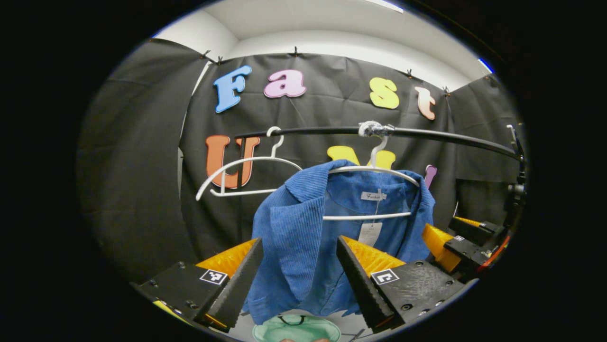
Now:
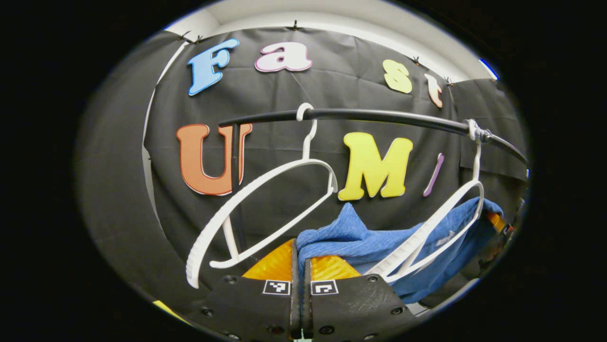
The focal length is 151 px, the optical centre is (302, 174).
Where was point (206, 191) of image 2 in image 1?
[222, 184]
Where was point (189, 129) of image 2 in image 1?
[215, 138]
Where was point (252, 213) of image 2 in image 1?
[252, 205]
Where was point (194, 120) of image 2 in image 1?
[219, 132]
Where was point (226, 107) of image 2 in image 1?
[243, 124]
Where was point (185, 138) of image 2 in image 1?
[212, 145]
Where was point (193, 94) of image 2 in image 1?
[219, 112]
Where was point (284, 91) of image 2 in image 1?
[284, 114]
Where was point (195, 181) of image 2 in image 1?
[215, 177]
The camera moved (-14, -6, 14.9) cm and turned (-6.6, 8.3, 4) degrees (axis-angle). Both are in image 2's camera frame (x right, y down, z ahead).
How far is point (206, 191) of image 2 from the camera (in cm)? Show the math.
Same point in image 1: (222, 184)
Lens distortion: too large to triangulate
Depth: about 47.0 cm
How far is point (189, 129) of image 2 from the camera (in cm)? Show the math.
Same point in image 1: (215, 138)
Lens distortion: too large to triangulate
Depth: about 41.5 cm
